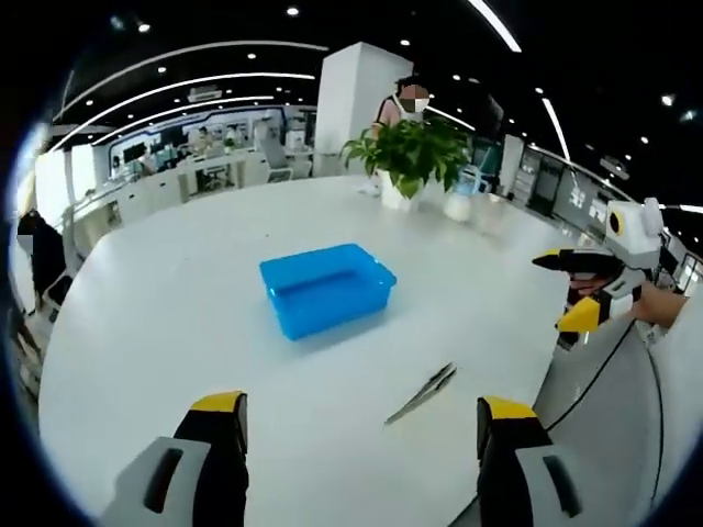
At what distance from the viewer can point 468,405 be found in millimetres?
229

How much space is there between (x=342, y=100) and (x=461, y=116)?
11.123 ft

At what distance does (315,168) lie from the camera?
9.372 feet

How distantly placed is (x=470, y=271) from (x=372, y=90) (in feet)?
9.624

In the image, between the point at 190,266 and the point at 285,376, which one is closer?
the point at 285,376

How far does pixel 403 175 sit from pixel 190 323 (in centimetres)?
64.4

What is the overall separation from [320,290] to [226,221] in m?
0.420

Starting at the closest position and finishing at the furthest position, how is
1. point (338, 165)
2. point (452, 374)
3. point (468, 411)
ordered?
point (468, 411)
point (452, 374)
point (338, 165)

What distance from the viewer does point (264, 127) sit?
2.237 meters

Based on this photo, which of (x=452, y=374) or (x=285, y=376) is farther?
(x=452, y=374)

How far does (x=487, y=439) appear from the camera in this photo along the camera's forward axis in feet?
0.220

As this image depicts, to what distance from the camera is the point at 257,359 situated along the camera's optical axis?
0.251 meters

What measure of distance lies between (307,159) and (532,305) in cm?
312.2

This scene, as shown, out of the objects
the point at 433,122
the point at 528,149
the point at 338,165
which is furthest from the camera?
the point at 528,149

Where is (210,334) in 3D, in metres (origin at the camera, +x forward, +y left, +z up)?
(0.264, 0.212, -0.069)

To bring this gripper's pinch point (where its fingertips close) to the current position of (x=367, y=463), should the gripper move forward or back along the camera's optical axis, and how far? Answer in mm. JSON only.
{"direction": "forward", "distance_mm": 57}

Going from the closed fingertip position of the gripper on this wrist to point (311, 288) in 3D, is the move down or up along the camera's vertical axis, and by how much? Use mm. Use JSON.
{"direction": "up", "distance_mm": 52}

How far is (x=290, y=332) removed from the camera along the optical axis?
268mm

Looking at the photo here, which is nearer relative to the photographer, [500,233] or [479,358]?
[479,358]

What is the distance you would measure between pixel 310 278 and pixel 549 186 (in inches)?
230.87

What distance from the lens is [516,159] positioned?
4.070 metres

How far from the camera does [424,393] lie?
24.2cm

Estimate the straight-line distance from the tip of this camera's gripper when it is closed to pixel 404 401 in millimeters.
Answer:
144

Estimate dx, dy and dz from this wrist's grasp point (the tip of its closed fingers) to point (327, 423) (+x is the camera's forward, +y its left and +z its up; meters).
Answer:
(0.088, 0.040, -0.082)

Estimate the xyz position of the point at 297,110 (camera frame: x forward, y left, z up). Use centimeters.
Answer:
(389.7, 147.9, 383.6)

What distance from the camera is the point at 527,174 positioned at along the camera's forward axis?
402.2 centimetres

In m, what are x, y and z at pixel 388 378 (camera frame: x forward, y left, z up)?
(0.255, -0.028, -0.110)
